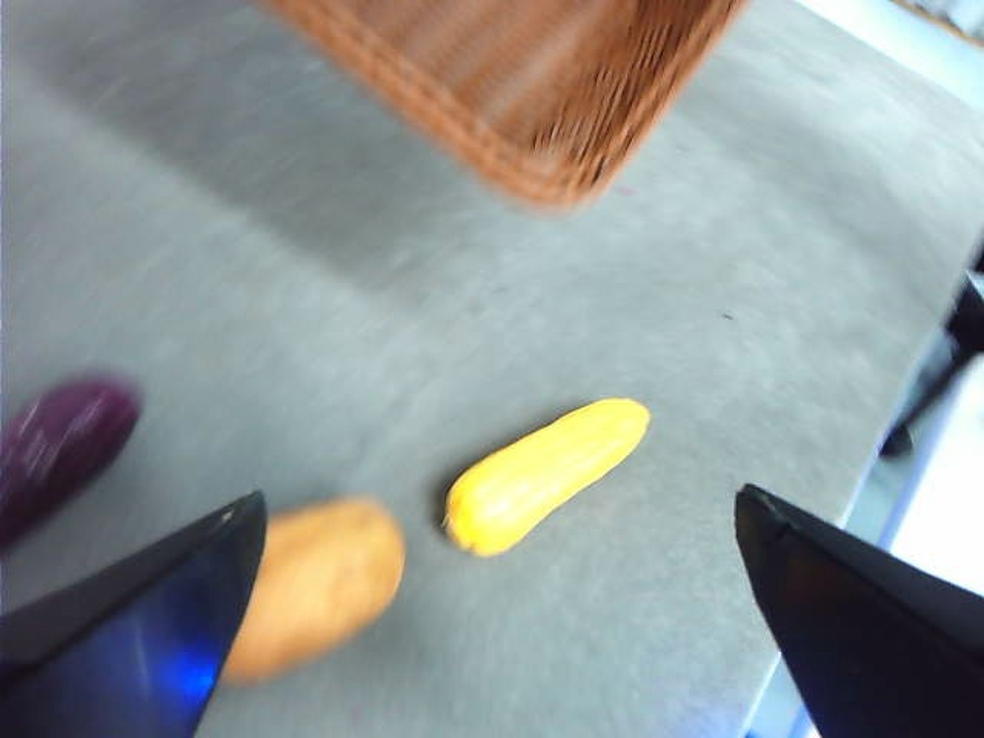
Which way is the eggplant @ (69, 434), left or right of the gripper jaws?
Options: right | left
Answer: left
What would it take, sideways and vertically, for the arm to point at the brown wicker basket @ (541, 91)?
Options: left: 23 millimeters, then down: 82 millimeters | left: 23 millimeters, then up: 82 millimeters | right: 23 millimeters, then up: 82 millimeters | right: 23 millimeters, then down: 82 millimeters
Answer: right: 23 millimeters, then up: 82 millimeters
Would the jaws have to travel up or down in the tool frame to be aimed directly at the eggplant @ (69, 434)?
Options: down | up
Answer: down
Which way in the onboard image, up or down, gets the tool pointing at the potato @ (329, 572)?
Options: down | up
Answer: down
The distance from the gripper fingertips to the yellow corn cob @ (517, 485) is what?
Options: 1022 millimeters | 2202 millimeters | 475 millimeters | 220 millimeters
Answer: 220 millimeters
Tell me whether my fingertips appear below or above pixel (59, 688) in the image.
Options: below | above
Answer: above
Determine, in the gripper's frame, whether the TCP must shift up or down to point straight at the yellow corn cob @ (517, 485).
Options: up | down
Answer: down
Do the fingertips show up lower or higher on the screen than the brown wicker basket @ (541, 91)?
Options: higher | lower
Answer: lower
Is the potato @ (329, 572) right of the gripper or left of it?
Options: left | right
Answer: left
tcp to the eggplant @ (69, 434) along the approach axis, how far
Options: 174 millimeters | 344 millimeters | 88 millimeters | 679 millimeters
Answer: 174 millimeters
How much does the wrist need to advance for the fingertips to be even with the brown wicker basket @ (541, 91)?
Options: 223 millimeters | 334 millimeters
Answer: 334 millimeters
